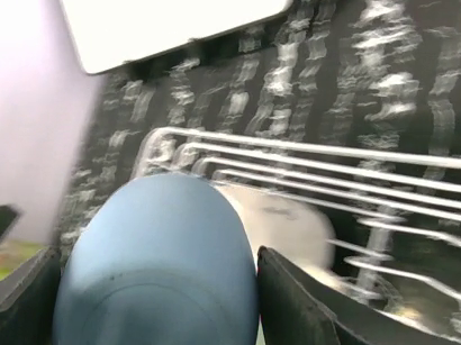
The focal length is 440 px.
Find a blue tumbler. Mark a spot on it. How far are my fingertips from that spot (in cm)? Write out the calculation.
Where the fingertips would meet: pixel (161, 257), depth ≈ 14.9 cm
Blue tumbler: pixel (157, 316), depth ≈ 10.7 cm
Ahead = object depth - fingertip depth = 10.7 - 14.9 = -4.2 cm
Right of the fingertips ≈ 0.0 cm
Down from the fingertips ≈ 0.9 cm
Total distance = sqrt(ahead^2 + right^2 + down^2) = sqrt((-4.2)^2 + 0.0^2 + 0.9^2) = 4.3 cm
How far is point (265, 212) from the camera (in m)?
0.326
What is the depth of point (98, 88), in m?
0.811
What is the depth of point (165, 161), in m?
0.608
